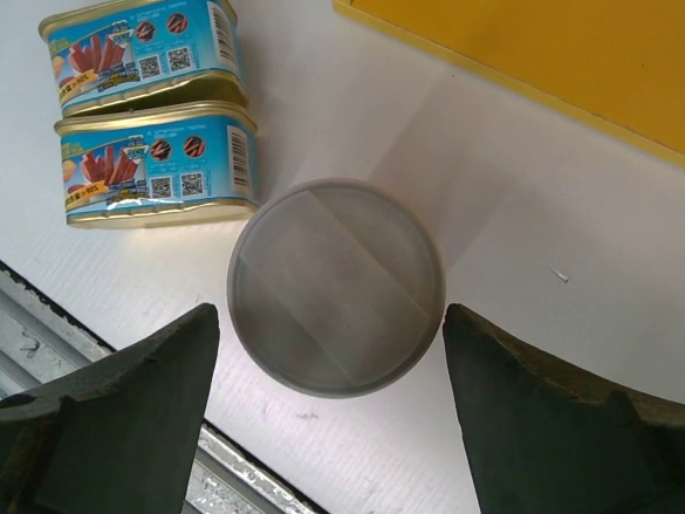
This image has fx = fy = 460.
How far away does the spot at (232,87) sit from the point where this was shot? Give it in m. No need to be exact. Looks like 0.24 m.
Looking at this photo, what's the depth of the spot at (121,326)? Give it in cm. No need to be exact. It's 27 cm away.
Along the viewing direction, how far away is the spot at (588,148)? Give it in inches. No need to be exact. Maybe 10 in.
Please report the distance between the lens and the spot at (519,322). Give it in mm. About 246 mm.
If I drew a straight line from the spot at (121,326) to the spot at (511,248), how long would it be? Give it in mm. They're about 229 mm apart.
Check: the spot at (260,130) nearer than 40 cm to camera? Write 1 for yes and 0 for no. 1
